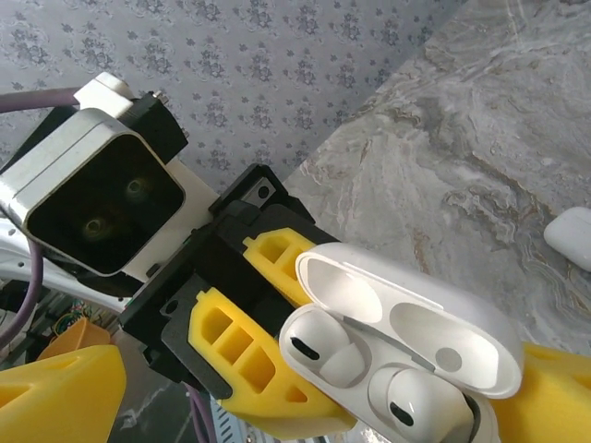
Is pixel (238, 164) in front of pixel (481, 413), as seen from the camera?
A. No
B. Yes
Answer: A.
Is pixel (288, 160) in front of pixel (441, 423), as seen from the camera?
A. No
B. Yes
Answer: A.
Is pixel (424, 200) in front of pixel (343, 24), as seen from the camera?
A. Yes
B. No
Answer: A.
